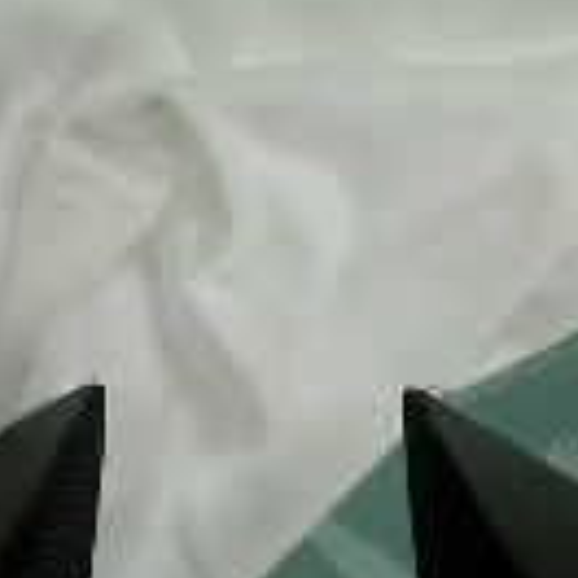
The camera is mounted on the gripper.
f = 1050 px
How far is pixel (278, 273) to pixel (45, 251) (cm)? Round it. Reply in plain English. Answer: As the crow flies, pixel (278, 273) to pixel (45, 251) is 8 cm.
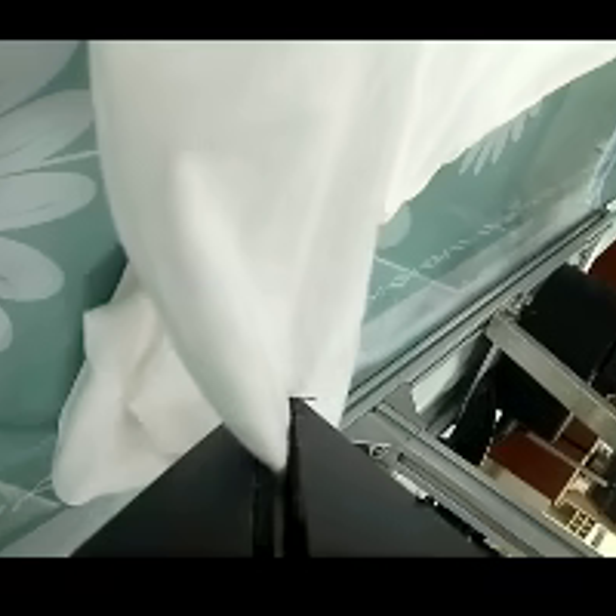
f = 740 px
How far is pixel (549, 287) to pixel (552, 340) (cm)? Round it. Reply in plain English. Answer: As the crow flies, pixel (549, 287) to pixel (552, 340) is 5 cm.
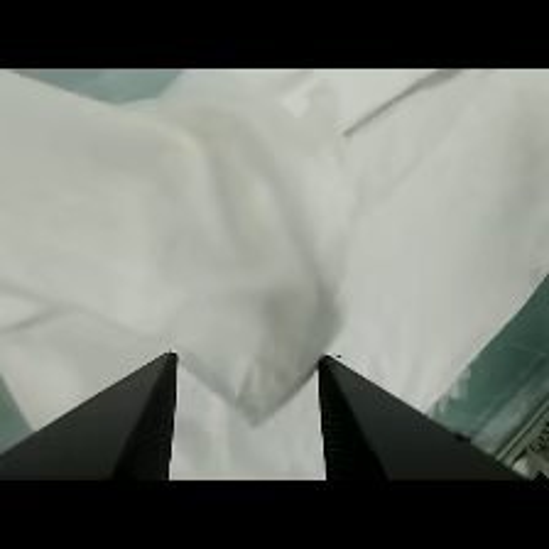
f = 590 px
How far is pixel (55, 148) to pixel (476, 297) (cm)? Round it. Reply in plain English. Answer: As the crow flies, pixel (55, 148) to pixel (476, 297) is 37 cm.
